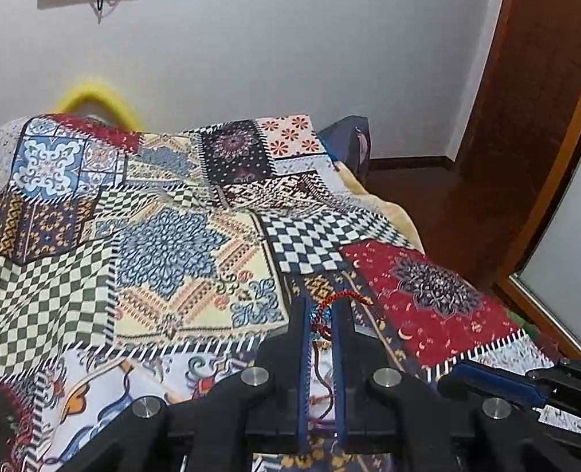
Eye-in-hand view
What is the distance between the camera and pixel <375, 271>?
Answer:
15.6in.
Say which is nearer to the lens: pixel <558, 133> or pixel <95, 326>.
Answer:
Pixel <95, 326>.
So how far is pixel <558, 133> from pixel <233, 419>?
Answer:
76.5in.
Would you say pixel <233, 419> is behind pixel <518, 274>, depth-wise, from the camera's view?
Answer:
No.
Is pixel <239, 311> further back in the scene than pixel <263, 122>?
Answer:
No.
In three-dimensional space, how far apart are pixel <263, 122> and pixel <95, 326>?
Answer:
25.1in.
